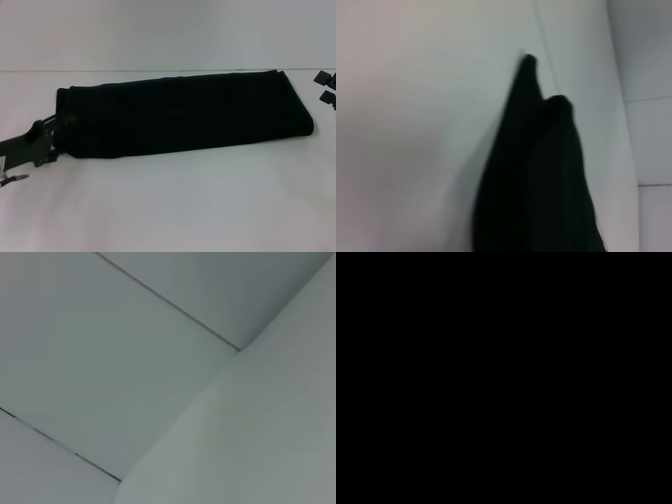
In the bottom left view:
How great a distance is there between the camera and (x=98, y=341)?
1.085m

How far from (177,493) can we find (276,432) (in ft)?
0.795

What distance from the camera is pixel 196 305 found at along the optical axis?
3.375 feet

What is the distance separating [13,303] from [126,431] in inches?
12.20

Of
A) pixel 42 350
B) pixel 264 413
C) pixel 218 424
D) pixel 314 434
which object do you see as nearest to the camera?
pixel 314 434

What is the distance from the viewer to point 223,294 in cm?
101.3

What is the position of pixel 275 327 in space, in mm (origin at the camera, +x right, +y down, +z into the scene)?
(162, -76, 991)

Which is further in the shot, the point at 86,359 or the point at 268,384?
the point at 86,359

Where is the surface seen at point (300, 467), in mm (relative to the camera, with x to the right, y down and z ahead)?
(131, 89, 646)

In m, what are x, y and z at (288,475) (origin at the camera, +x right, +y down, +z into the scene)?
(0.122, 0.099, 0.656)

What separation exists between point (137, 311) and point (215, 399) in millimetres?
190

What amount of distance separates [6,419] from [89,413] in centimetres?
16.5

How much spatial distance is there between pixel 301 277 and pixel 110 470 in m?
0.520

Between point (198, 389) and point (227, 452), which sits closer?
point (227, 452)

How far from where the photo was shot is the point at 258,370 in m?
0.936

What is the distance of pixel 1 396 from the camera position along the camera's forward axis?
1172 mm

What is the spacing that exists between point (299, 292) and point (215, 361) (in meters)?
0.179

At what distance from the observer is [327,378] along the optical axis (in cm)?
71.3

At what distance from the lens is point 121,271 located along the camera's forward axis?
101.2 cm

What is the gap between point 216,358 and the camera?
3.534 ft

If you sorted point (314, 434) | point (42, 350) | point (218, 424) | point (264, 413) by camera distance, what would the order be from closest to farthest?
point (314, 434), point (264, 413), point (218, 424), point (42, 350)

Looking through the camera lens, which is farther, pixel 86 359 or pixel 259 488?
pixel 86 359

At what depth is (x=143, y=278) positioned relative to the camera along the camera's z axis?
1014mm
